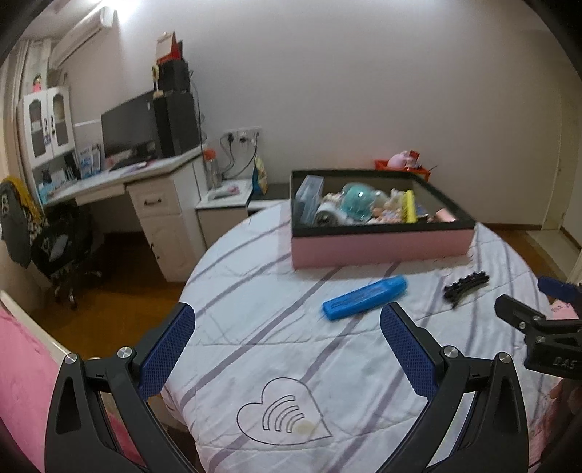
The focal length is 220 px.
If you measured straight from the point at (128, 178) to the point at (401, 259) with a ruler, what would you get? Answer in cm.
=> Close to 117.6 centimetres.
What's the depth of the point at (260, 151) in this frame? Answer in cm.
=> It's 135.0 centimetres away.
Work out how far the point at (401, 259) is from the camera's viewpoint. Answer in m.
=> 0.271 metres.
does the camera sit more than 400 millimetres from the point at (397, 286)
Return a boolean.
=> false
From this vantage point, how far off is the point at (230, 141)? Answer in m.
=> It's about 1.304 metres away.
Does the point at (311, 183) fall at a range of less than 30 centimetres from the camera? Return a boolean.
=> false
